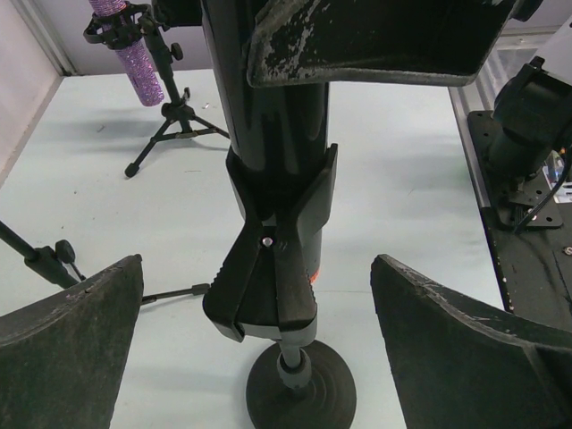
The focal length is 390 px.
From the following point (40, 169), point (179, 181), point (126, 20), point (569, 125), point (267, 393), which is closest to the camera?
point (267, 393)

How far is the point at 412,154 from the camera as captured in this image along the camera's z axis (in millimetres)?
557

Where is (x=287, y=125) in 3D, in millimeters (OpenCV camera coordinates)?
(0, -29, 127)

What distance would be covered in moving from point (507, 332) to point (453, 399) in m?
0.02

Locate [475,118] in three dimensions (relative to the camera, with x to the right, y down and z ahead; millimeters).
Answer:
(273, -139, 572)

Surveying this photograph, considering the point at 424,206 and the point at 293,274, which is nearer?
the point at 293,274

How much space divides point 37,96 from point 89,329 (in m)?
0.78

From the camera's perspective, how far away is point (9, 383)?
0.216 ft

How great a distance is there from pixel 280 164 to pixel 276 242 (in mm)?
28

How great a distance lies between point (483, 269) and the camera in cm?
45.3

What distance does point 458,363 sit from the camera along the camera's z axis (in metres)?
0.09

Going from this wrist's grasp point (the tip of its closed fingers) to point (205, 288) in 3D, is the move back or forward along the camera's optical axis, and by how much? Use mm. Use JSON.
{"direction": "forward", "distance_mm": 305}

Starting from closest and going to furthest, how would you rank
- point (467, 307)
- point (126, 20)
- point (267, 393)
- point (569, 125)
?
point (467, 307) → point (267, 393) → point (569, 125) → point (126, 20)

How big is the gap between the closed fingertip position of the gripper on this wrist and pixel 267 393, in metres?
0.28

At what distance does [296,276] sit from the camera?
13.0 centimetres

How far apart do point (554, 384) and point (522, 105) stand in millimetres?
443

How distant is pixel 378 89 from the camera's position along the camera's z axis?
63.8cm

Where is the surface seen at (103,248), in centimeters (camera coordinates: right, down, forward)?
(-24.7, 4.6, 50.3)

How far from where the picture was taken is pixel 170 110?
54.9 cm

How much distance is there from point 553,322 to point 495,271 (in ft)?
0.24

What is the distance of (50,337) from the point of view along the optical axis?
79 mm

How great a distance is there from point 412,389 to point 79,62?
0.88 meters

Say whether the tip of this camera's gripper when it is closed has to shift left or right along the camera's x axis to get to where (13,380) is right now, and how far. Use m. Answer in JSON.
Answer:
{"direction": "left", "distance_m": 0.039}

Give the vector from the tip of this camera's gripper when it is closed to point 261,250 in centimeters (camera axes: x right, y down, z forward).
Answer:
(0.3, -0.7, -1.4)

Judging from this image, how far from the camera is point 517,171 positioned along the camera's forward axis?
0.49 metres

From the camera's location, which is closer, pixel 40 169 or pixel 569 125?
pixel 569 125

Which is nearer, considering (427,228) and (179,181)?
(427,228)
